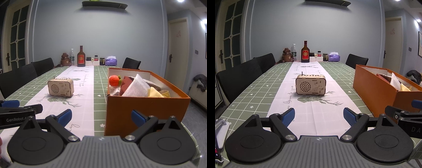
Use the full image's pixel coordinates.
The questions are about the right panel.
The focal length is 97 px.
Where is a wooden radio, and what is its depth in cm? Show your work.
Pixel: (310, 84)
Endpoints: (295, 82), (326, 84)
Span in pixels = sqrt((326 - 295)^2 + (84 - 82)^2) = 31 px
Actual span: about 11.8 cm
Distance = focal length * actual span / span in pixels = 97 * 11.8 / 31 = 36.9 cm
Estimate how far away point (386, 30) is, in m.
2.045
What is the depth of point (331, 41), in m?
1.201
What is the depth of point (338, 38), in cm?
119.5
